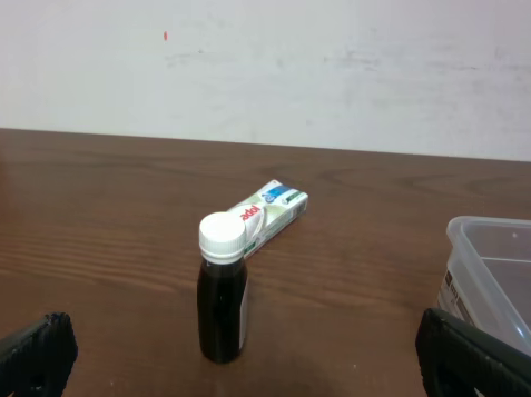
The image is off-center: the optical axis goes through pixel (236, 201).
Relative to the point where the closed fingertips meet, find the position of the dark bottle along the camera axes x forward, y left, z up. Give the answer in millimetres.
(138, 7, -11)
